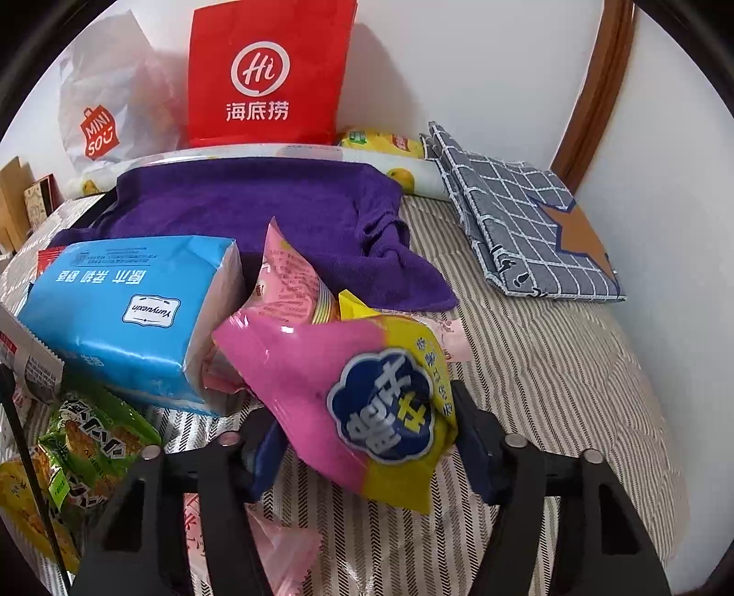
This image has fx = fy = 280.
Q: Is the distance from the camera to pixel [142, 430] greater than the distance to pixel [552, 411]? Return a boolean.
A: false
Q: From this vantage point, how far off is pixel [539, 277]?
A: 23.1 cm
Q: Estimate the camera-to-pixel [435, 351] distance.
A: 9.7 cm
